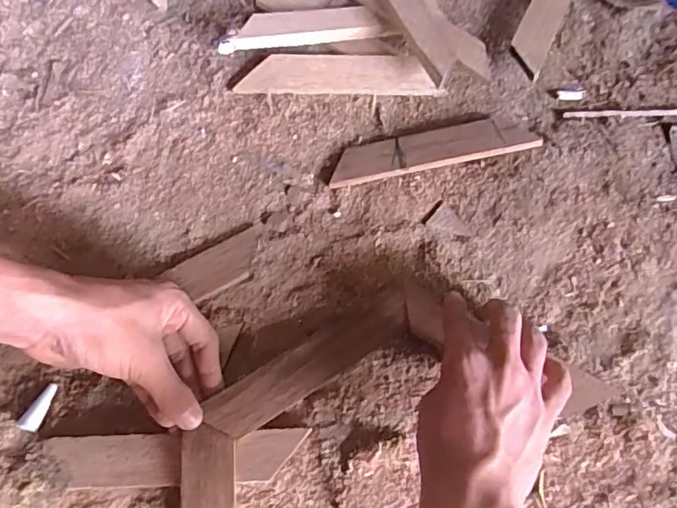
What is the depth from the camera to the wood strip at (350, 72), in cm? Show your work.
Edges: (232, 89), (442, 91)
True span across the line of sight: about 19.9 cm
Span in pixels = sqrt((442 - 232)^2 + (91 - 89)^2) = 210 px
Focal length: about 540 px
Distance = focal length * true span / span in pixels = 540 * 19.9 / 210 = 51.2 cm
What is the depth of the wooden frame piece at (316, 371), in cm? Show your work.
Edges: (206, 424), (405, 300)
True span across the line of sight: about 17.9 cm
Span in pixels = sqrt((405 - 206)^2 + (424 - 300)^2) = 234 px
Distance = focal length * true span / span in pixels = 540 * 17.9 / 234 = 41.3 cm
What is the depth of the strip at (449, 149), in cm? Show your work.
Edges: (329, 181), (542, 138)
True span across the line of sight: about 19.4 cm
Span in pixels = sqrt((542 - 329)^2 + (181 - 138)^2) = 217 px
Distance = focal length * true span / span in pixels = 540 * 19.4 / 217 = 48.3 cm
